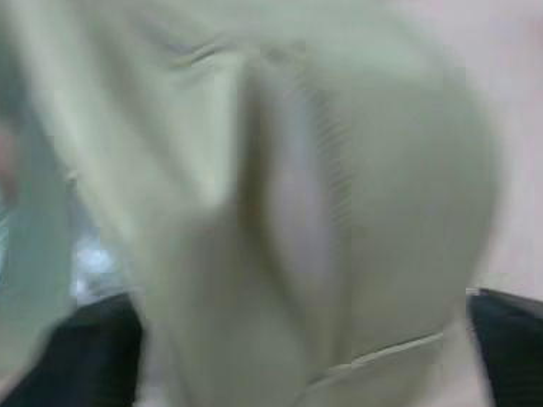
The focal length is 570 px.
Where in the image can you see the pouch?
(275,193)

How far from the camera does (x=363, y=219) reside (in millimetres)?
106

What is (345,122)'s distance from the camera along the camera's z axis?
0.104 m

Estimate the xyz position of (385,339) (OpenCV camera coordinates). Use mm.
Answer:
(27, 32, 131)

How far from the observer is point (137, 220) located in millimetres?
86

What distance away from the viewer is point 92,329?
0.076 metres

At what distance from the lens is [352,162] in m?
0.104

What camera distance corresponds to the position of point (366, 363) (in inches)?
5.26

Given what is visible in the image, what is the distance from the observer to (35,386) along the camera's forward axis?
67mm

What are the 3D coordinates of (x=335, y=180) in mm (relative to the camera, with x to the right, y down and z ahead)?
(11, -4, 101)

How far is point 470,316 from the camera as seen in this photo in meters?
0.100
